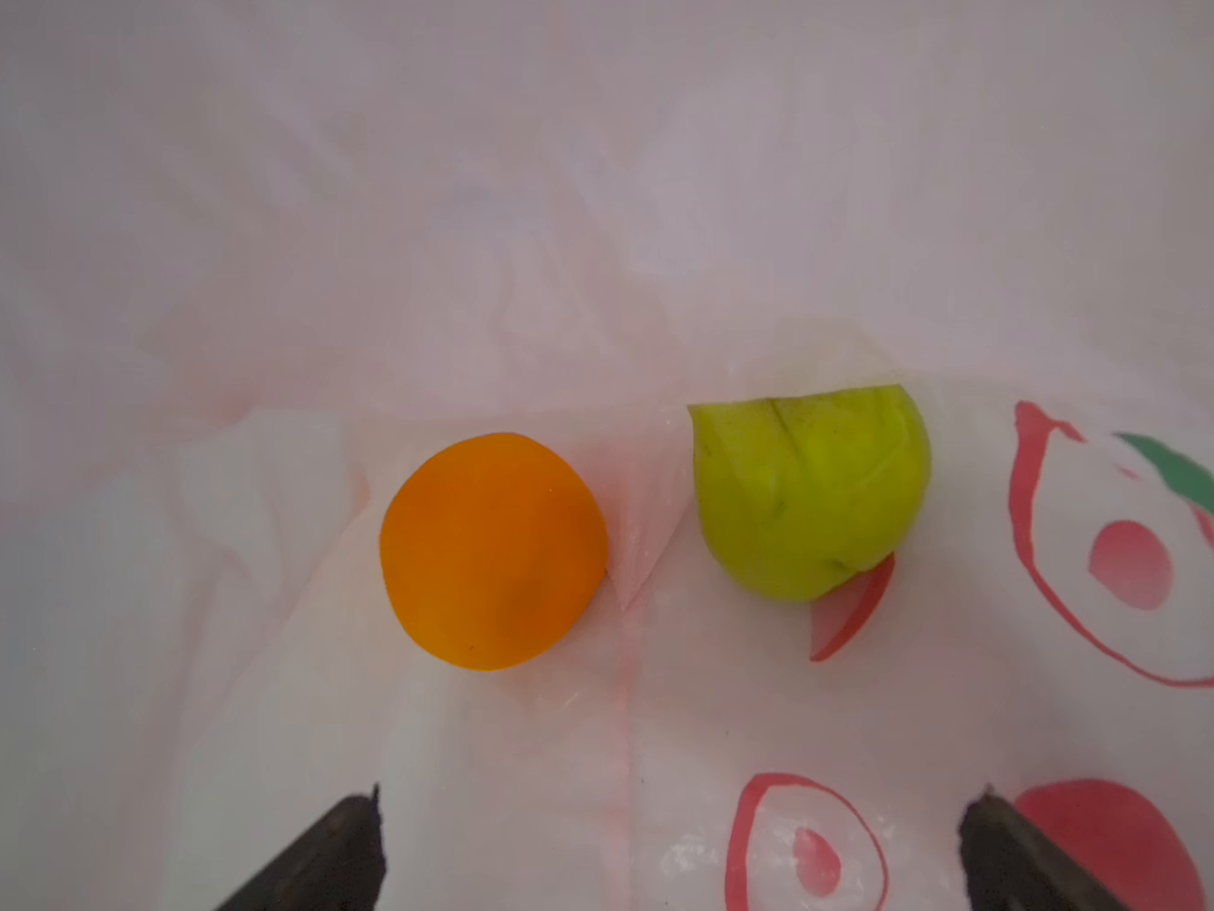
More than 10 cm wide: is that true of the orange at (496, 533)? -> No
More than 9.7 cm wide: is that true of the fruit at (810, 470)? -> No
